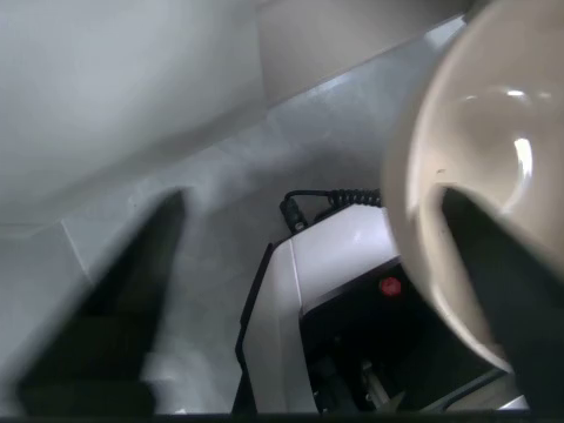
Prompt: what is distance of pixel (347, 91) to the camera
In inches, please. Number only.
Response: 29.5

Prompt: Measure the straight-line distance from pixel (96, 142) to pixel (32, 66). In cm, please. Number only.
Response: 16.4

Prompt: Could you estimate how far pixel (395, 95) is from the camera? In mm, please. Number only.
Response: 748

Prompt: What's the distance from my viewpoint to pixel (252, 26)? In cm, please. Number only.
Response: 32.3

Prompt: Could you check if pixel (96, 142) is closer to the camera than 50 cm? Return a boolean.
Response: true

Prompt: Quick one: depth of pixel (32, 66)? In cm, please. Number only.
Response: 23.7

